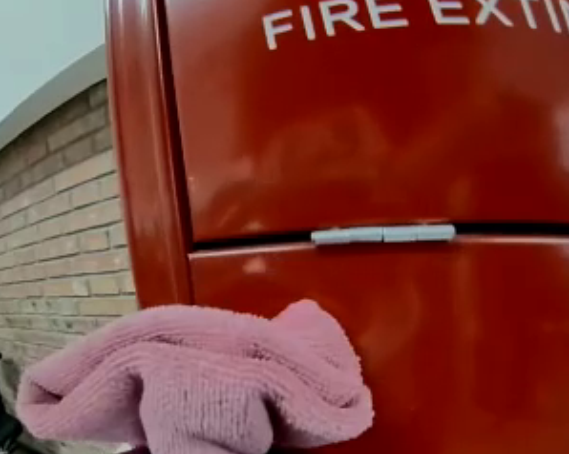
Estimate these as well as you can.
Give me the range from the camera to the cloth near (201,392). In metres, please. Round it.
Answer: ~0.06 m
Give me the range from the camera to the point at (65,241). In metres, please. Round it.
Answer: ~0.65 m
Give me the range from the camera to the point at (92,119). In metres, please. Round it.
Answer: ~0.61 m
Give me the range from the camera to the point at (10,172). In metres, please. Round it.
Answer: ~0.69 m
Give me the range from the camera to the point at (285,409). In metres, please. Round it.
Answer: ~0.07 m
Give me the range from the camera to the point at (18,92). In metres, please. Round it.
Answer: ~0.48 m
